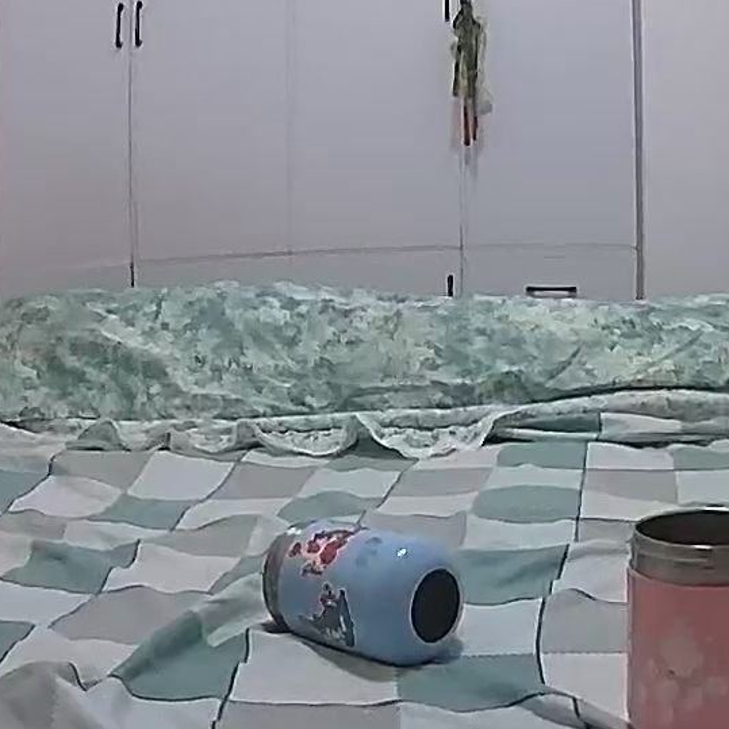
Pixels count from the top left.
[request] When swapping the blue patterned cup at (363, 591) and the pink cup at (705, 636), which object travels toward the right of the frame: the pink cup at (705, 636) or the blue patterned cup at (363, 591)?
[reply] The blue patterned cup
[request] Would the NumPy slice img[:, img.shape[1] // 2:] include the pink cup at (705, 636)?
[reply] Yes
